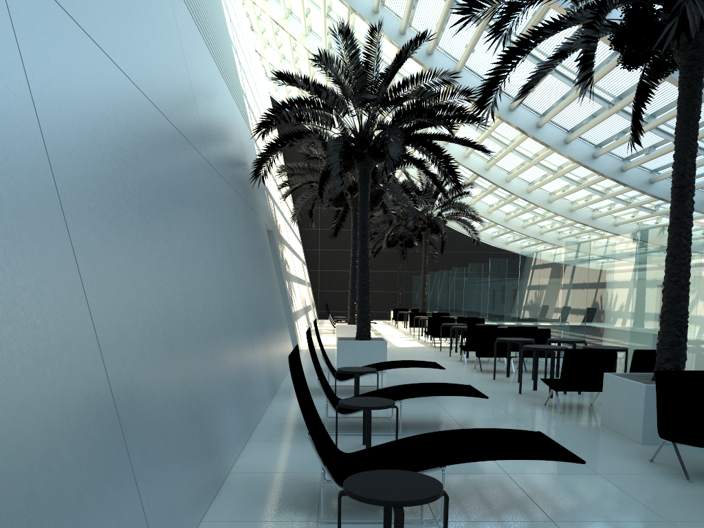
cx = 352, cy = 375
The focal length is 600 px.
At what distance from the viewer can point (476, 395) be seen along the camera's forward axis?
6727 mm

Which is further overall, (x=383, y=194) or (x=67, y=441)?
(x=383, y=194)

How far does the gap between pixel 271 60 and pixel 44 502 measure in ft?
101

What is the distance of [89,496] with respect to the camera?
2588 mm

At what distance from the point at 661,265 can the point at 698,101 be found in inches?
118

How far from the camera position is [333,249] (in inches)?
1433

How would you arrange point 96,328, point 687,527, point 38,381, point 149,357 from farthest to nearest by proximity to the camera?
point 687,527 > point 149,357 > point 96,328 > point 38,381

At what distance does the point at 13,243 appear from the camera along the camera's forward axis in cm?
240

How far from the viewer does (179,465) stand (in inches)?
154

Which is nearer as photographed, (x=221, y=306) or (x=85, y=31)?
(x=85, y=31)

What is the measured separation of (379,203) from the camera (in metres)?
19.1

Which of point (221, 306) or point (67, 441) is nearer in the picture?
point (67, 441)

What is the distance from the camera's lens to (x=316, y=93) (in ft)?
35.4

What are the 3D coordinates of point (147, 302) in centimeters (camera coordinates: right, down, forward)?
(-135, -48, 395)

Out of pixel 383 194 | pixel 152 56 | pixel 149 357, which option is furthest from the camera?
pixel 383 194

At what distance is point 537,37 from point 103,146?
222 inches

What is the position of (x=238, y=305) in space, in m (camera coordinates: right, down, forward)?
(-1.45, -0.89, 7.61)

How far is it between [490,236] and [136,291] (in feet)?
114

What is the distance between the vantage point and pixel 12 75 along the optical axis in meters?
2.71

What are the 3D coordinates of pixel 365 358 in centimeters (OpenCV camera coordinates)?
(27, -34, 1196)

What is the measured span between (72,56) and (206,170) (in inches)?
154

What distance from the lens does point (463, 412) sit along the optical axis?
810cm

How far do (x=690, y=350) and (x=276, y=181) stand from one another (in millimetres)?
17657
